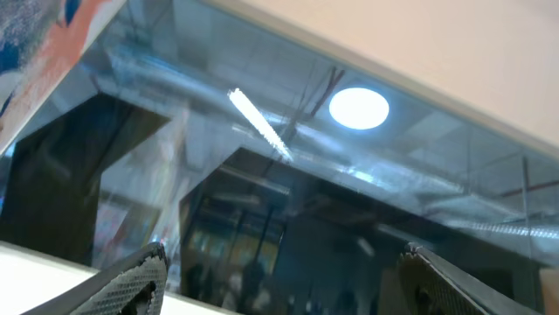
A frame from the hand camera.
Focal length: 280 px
Looking through the camera, point (x=251, y=182) is about 29.3 inches away.
Point (x=267, y=200) appears at a camera distance of 29.2 inches.
The distance from the camera to point (x=279, y=153) comes out to 29.5 inches.
Point (x=543, y=157) lies at roughly 28.7 inches from the camera.
Point (x=307, y=220) and point (x=279, y=153) are 7.6 inches apart.
